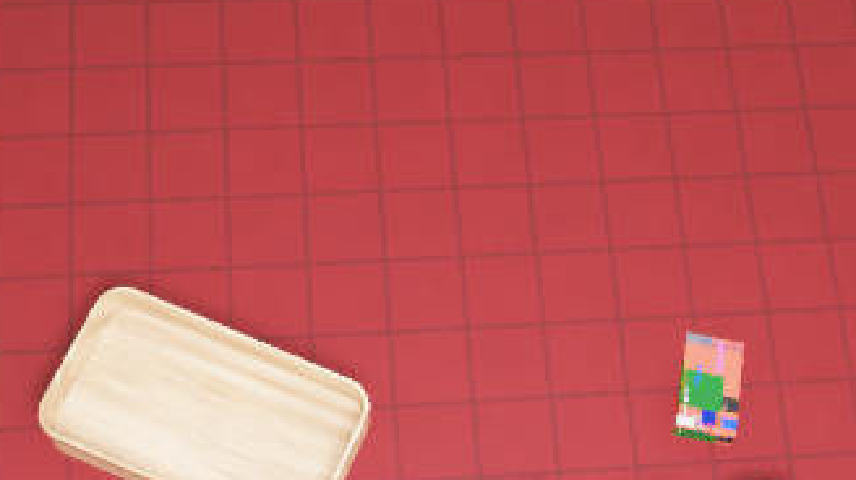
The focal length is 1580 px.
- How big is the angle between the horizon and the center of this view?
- 67°
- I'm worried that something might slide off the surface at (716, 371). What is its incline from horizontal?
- 14°
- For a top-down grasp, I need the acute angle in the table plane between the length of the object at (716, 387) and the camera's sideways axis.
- 78°
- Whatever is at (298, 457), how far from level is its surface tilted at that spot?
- 0°
